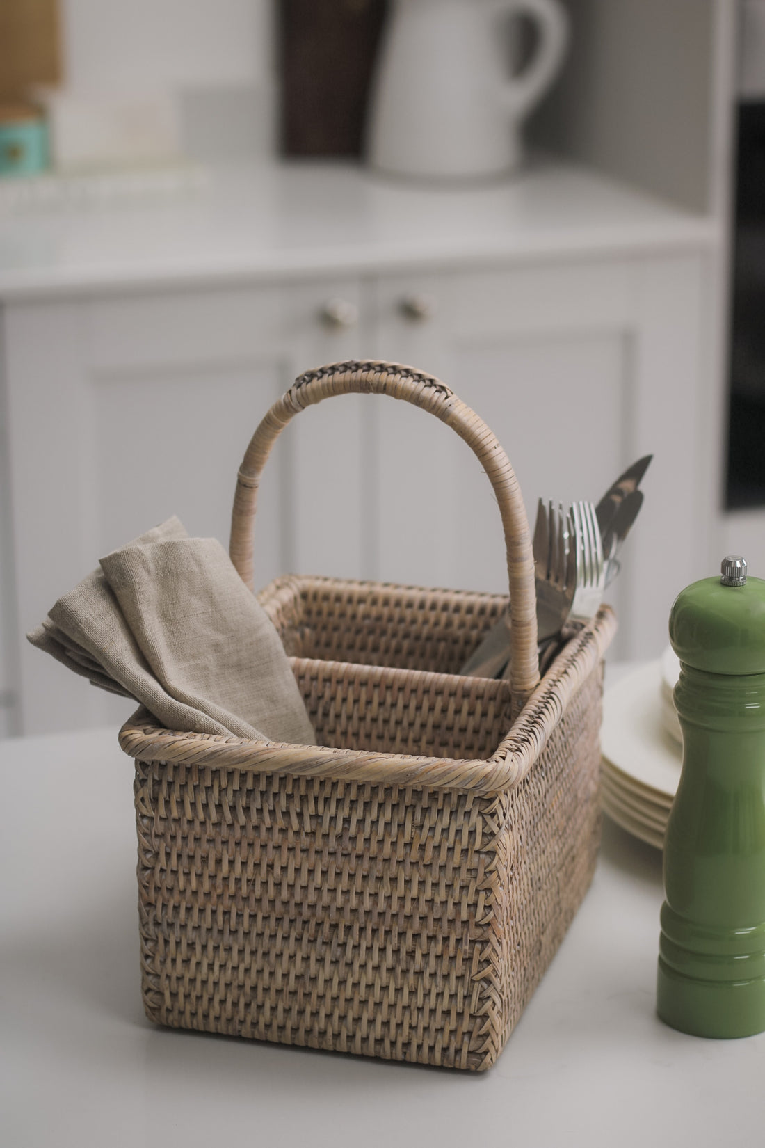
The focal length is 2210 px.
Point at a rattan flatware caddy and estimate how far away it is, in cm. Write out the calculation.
Position in the image: (373, 810)
Edge pixels: (310, 1046), (476, 420)
Apparent size = √((476 − 310)² + (1046 − 420)²) = 648 px
Real size ≈ 27.3 cm
Depth = focal length × real size ÷ apparent size = 2210 × 27.3 ÷ 648 = 93.1 cm
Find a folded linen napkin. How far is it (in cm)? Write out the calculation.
Position in the image: (179, 639)
Edge pixels: (81, 582), (314, 734)
Apparent size = √((314 − 81)² + (734 − 582)²) = 278 px
Real size ≈ 12.3 cm
Depth = focal length × real size ÷ apparent size = 2210 × 12.3 ÷ 278 = 97.8 cm
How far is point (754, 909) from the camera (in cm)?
92.0
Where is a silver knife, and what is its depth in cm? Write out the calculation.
Position in the image: (611, 542)
Edge pixels: (473, 675), (650, 455)
Apparent size = √((650 − 473)² + (675 − 455)²) = 282 px
Real size ≈ 13.3 cm
Depth = focal length × real size ÷ apparent size = 2210 × 13.3 ÷ 282 = 104.2 cm
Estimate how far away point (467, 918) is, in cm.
90.5
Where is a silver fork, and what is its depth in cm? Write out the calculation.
Position in the image: (547, 590)
Edge pixels: (492, 675), (570, 519)
Apparent size = √((570 − 492)² + (675 − 519)²) = 174 px
Real size ≈ 8.0 cm
Depth = focal length × real size ÷ apparent size = 2210 × 8.0 ÷ 174 = 101.6 cm
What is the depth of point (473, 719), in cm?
102.3
